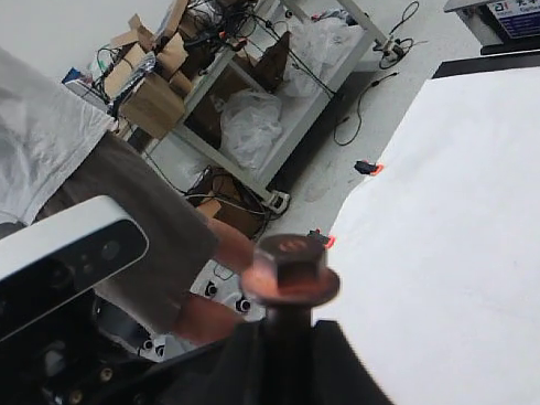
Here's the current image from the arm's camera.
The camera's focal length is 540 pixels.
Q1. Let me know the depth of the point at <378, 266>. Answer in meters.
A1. 0.659 meters.

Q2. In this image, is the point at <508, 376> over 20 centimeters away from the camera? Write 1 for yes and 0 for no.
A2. 1

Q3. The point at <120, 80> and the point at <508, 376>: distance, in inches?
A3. It comes to 96.4 inches.

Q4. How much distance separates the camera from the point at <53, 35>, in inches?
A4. The camera is 141.2 inches from the point at <53, 35>.

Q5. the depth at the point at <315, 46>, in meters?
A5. Close to 2.645 meters.

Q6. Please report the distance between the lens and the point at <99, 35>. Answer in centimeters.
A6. Maybe 365.9 centimeters.

